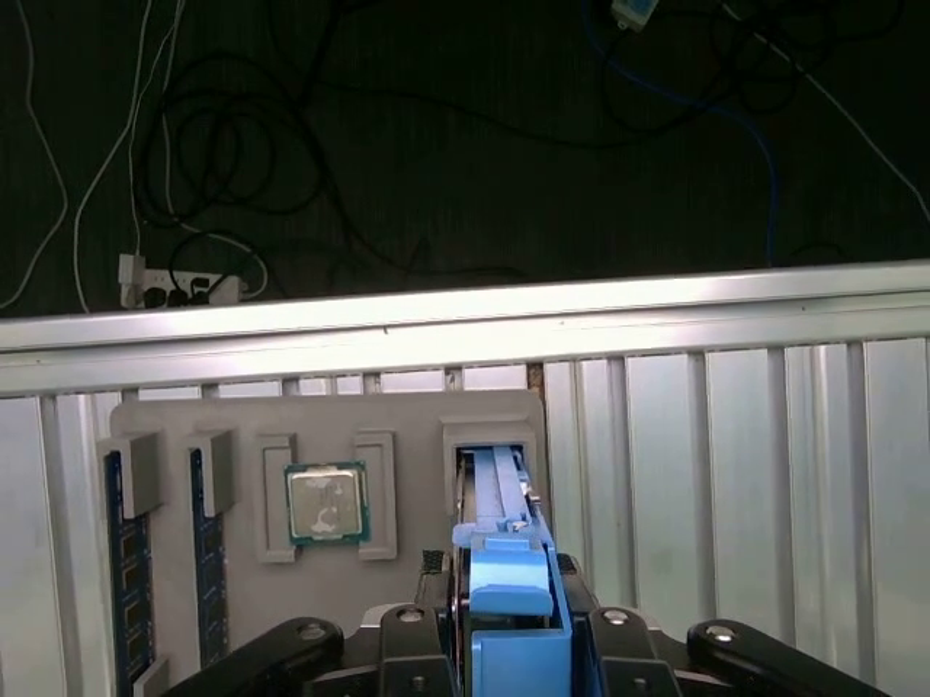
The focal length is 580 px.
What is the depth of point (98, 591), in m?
0.28
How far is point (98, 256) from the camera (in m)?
1.10
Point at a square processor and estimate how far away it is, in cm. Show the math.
Position in the image: (327, 507)
Opposite edges: (288, 505), (365, 500)
Size in pixels = √((365 − 288)² + (505 − 500)²) = 77 px
Real size ≈ 3.5 cm
Depth = focal length × real size ÷ size in pixels = 580 × 3.5 ÷ 77 = 26.4 cm
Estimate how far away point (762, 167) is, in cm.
110.4
